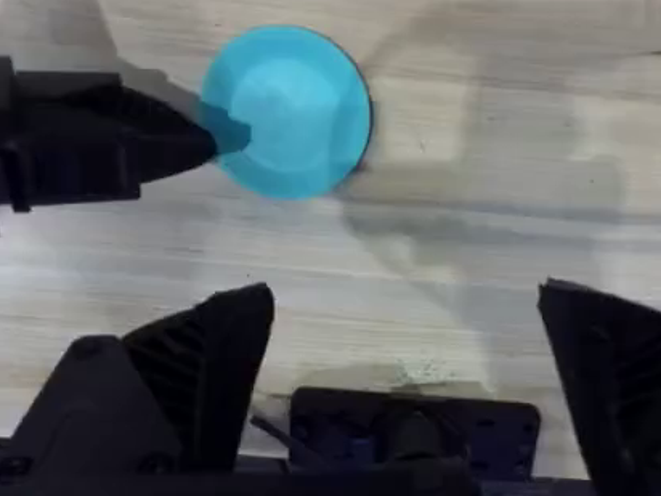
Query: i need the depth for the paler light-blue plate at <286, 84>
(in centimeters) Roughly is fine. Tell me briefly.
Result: In this image, the depth of the paler light-blue plate at <286, 84> is roughly 39cm.
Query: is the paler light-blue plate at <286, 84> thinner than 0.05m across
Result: No
